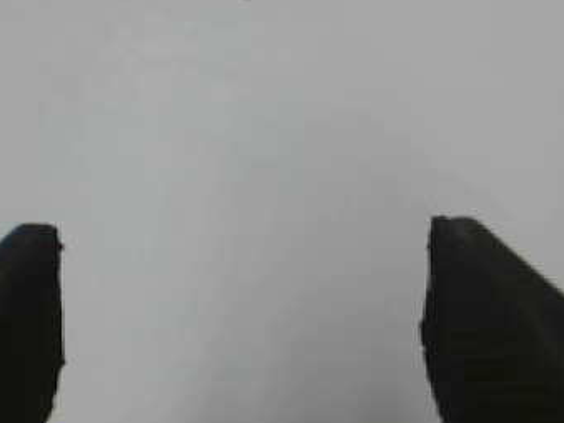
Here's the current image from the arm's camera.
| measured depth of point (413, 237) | 36.6 cm |
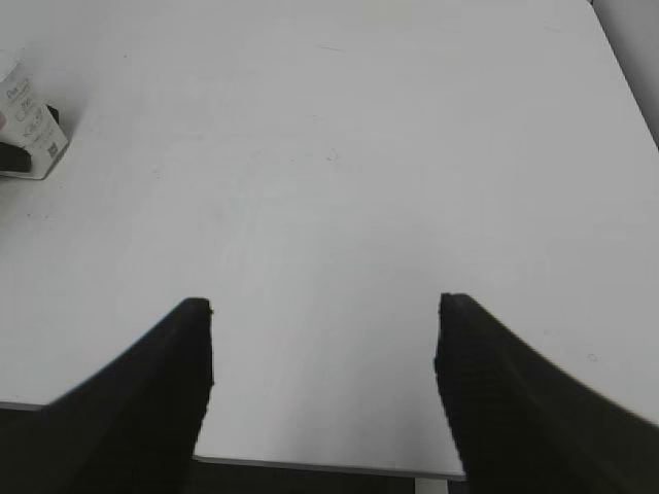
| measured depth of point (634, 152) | 45.1 cm |
